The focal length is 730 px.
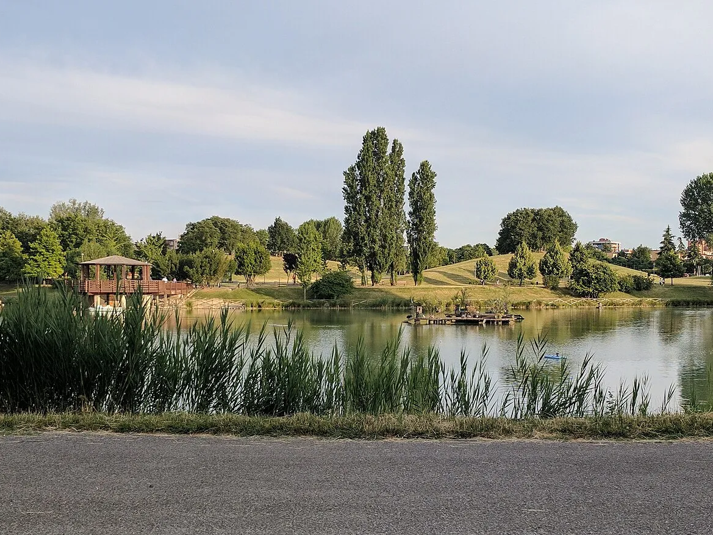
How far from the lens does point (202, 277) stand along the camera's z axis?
7066cm

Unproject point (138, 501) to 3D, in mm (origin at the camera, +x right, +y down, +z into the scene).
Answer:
(-1478, 1595, 5049)

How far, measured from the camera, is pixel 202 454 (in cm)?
636

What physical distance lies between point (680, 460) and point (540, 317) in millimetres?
51997

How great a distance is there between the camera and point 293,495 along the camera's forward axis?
5168 mm

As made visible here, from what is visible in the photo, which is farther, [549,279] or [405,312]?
[549,279]

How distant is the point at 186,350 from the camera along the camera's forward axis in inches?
404

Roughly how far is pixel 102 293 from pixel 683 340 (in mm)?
38345

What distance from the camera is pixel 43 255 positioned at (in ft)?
241

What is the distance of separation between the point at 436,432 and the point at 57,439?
359 centimetres

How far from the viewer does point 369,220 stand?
6539 cm

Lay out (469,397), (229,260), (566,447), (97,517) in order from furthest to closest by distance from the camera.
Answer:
(229,260) > (469,397) > (566,447) > (97,517)

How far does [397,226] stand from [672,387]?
56.5 metres

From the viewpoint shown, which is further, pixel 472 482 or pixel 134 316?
pixel 134 316

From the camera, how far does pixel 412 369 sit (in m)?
10.4

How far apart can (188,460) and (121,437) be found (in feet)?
4.30

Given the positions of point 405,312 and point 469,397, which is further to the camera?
point 405,312

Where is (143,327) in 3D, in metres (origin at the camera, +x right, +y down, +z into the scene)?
(-2.86, 0.80, 9.96)

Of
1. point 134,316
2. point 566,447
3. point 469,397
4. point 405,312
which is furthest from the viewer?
point 405,312

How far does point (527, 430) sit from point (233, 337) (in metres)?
4.48

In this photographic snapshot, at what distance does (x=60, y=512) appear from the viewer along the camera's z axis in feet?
15.9

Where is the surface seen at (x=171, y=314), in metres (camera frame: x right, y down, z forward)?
(-13.20, 3.35, 52.88)

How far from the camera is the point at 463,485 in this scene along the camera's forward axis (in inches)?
211
